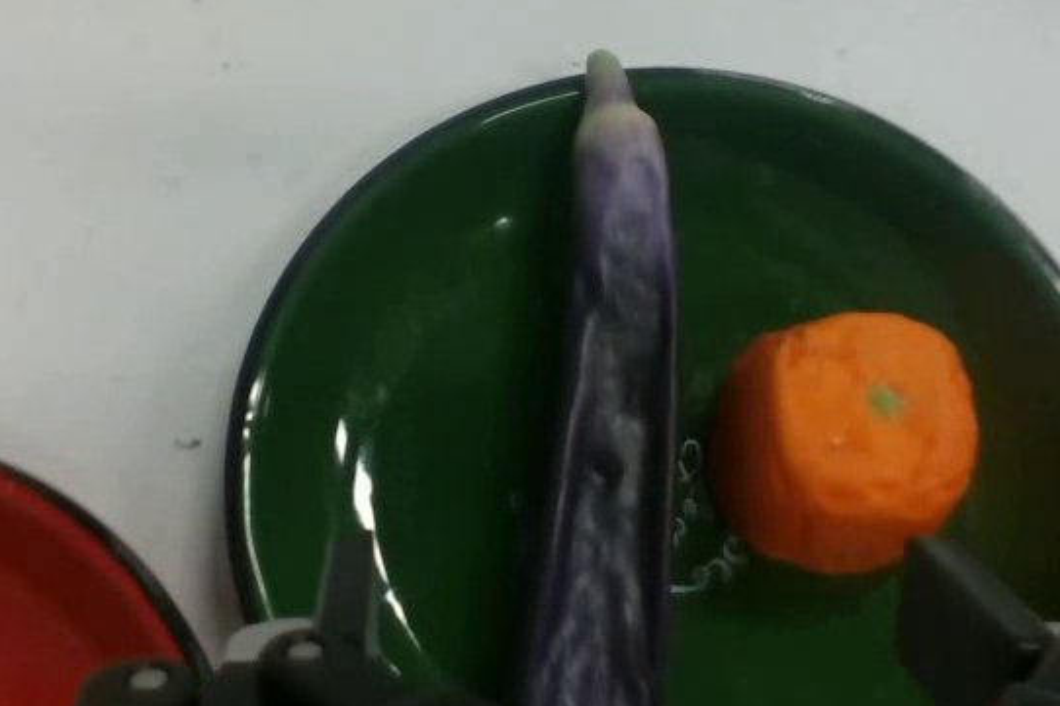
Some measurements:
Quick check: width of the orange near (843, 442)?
6.3 cm.

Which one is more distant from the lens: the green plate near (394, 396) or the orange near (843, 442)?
The green plate.

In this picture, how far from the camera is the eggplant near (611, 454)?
28.6 cm.

